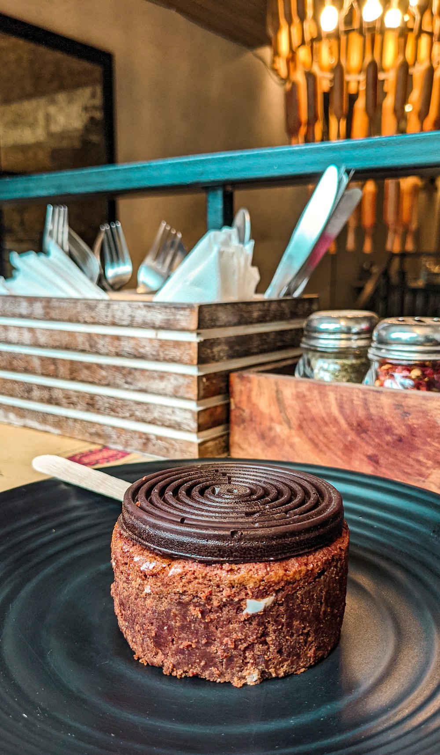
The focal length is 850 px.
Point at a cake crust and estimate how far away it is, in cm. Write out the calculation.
Location: (229, 611)
Edge pixels: (116, 609), (342, 613)
Apparent span = √((342 - 116)² + (613 - 609)²) = 226 px
Actual span ≈ 7.6 cm
Depth = focal length × actual span / apparent span = 850 × 7.6 / 226 = 28.6 cm
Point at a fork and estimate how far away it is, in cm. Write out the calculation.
Location: (68, 241)
Edge pixels: (46, 210), (97, 278)
Apparent span = √((97 - 46)² + (278 - 210)²) = 85 px
Actual span ≈ 5.7 cm
Depth = focal length × actual span / apparent span = 850 × 5.7 / 85 = 57.0 cm
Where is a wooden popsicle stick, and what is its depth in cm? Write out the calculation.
Location: (81, 476)
Edge pixels: (33, 459), (124, 491)
Apparent span = √((124 - 33)² + (491 - 459)²) = 96 px
Actual span ≈ 4.2 cm
Depth = focal length × actual span / apparent span = 850 × 4.2 / 96 = 37.2 cm
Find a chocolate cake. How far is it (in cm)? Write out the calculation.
Location: (229, 570)
Edge pixels: (114, 570), (347, 568)
Apparent span = √((347 - 114)² + (570 - 568)²) = 233 px
Actual span ≈ 7.8 cm
Depth = focal length × actual span / apparent span = 850 × 7.8 / 233 = 28.5 cm
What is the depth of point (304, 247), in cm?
45.6
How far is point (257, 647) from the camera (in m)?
0.282
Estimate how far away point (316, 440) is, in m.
0.428
